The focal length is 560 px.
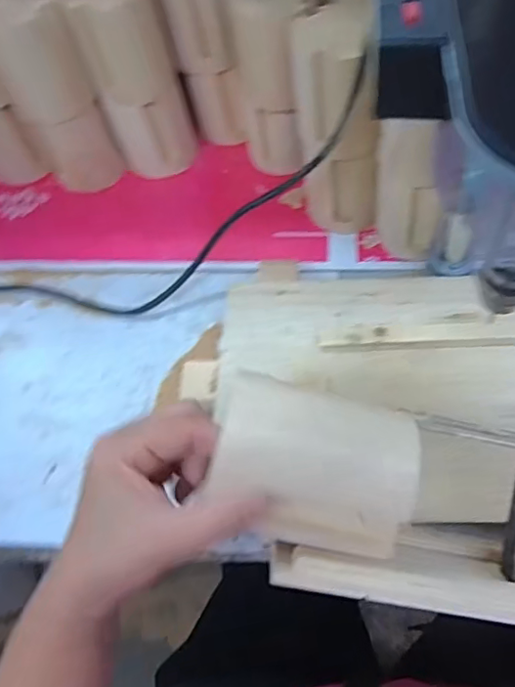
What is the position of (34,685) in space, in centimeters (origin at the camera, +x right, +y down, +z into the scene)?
(-9.6, 15.0, 27.4)

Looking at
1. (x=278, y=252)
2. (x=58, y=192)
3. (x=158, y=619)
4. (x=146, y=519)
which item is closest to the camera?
(x=146, y=519)

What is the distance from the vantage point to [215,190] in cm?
61.8

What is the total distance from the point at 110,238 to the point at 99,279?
0.05m

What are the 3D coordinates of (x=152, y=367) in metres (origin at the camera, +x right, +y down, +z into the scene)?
(-0.091, 0.020, 0.519)

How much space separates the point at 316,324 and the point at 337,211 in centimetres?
13.7

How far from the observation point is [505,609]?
0.28 meters

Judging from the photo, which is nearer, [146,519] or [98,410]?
[146,519]

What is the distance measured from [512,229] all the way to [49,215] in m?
0.53

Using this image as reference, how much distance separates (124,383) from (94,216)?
21.7cm

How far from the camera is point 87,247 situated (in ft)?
1.99

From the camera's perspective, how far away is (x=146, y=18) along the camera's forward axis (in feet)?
1.68

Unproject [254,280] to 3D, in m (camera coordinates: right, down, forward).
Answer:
(-0.001, -0.059, 0.514)

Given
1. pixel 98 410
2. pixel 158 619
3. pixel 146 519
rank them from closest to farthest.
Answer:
1. pixel 146 519
2. pixel 98 410
3. pixel 158 619

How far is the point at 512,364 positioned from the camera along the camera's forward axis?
443mm

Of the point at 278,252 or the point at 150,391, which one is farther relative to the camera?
the point at 278,252

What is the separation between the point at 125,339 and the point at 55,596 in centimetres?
28.8

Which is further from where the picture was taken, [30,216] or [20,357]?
[30,216]

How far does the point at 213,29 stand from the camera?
0.52 m

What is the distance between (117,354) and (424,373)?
27.6 cm

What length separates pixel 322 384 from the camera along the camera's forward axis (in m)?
0.45

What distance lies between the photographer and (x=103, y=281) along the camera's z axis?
0.58 meters

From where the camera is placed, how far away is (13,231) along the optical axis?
63.3 centimetres
